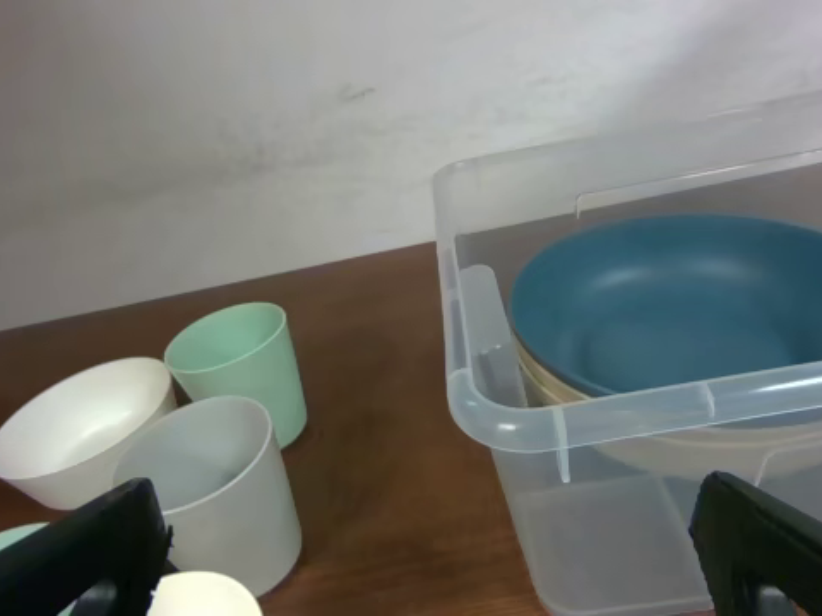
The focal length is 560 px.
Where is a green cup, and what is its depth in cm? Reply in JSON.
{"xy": [233, 332], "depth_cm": 37.6}
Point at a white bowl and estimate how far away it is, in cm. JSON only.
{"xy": [59, 444], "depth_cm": 39.9}
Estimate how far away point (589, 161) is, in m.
0.377
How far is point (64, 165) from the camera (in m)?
0.559
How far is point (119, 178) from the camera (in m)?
0.568
